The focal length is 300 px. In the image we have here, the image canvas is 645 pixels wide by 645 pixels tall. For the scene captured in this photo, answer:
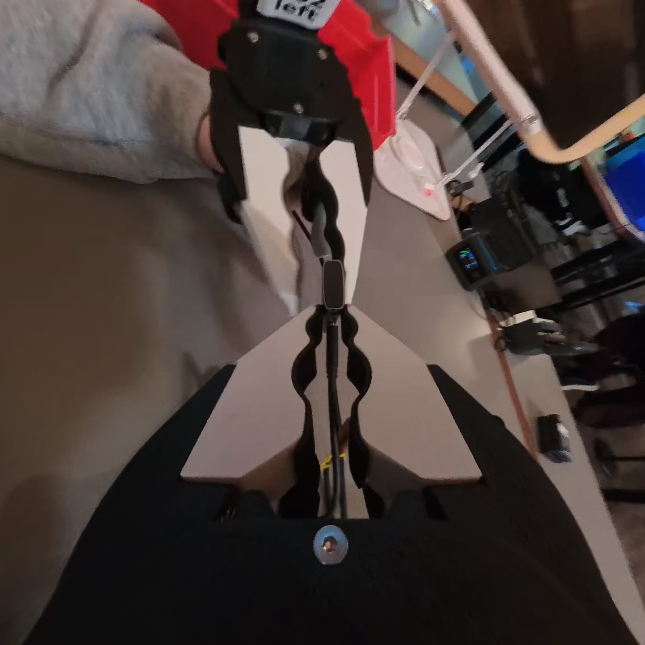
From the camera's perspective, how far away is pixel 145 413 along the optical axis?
8.00 inches

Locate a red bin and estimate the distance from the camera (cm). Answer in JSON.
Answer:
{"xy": [206, 19], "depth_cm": 25.3}

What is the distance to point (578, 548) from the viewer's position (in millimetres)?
50

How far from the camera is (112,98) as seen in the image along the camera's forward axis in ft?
0.705

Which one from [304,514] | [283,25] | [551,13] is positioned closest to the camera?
[283,25]

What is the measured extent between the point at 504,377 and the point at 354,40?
1.656ft

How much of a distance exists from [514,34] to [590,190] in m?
1.540

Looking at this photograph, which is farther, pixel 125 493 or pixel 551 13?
pixel 551 13

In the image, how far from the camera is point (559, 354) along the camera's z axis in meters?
0.425

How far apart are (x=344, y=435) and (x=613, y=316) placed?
12.627 ft

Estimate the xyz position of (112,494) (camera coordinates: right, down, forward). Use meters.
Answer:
(-0.042, 0.035, 0.062)

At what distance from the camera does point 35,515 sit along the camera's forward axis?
161 millimetres

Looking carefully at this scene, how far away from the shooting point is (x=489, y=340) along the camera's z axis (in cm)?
46.0

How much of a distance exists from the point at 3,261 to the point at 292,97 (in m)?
0.202

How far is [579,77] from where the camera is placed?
367mm

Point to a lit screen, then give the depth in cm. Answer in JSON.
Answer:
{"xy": [467, 258], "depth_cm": 45.8}

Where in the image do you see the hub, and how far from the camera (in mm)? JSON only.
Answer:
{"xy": [332, 285], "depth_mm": 126}

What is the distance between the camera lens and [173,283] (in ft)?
0.808

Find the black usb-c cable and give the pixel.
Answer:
(334, 368)

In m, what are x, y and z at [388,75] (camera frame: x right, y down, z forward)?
(0.081, -0.298, 0.378)

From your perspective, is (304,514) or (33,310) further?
(304,514)
